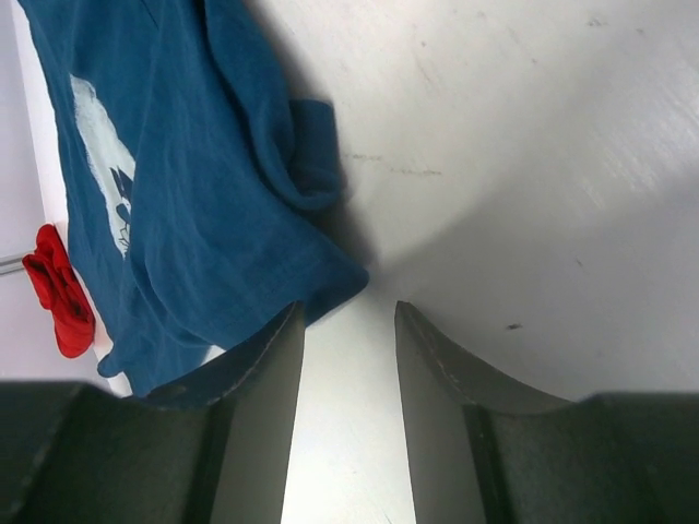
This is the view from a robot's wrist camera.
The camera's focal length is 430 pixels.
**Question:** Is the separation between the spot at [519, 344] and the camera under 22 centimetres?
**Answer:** yes

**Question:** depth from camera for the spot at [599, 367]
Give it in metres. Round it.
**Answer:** 0.11 metres

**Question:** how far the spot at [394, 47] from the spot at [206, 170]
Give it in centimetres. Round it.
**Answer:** 8 centimetres

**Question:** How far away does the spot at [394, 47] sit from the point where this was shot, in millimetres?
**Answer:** 121 millimetres

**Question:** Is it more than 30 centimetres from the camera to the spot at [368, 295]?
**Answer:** no

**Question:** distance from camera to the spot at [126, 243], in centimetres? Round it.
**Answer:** 36 centimetres

